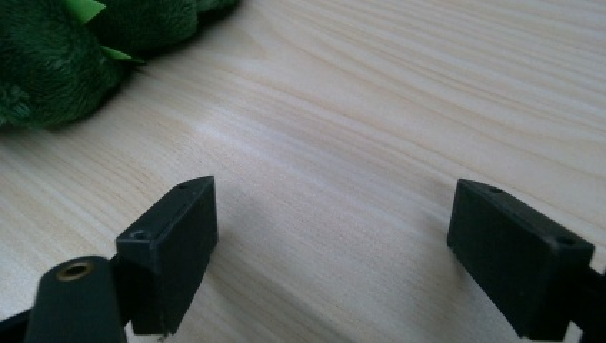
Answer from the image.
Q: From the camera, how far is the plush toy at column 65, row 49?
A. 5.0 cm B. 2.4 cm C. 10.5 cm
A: C
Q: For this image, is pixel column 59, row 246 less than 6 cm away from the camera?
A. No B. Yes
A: A
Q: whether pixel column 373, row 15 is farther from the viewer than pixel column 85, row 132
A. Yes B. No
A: A
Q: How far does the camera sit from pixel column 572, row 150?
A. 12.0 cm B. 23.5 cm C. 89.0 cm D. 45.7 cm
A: A
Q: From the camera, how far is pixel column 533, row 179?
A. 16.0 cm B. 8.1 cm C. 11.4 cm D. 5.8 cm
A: C
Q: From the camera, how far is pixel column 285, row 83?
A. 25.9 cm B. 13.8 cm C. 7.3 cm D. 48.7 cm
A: B
